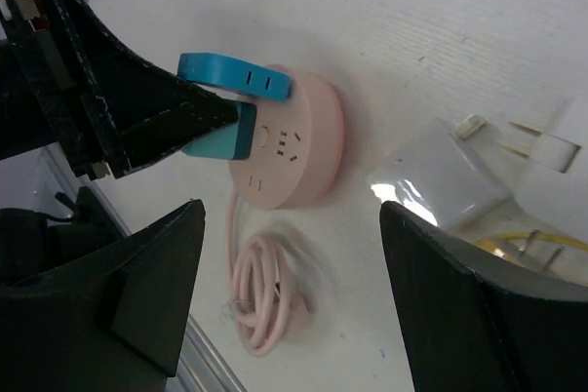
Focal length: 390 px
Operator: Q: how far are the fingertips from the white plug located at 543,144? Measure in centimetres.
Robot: 13 centimetres
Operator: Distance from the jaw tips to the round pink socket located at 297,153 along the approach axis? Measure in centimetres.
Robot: 7 centimetres
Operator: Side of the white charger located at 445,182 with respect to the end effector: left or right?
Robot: right
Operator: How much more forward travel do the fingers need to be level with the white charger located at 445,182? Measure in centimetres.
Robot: 4 centimetres
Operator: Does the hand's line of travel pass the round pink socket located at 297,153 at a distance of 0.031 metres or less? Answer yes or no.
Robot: no
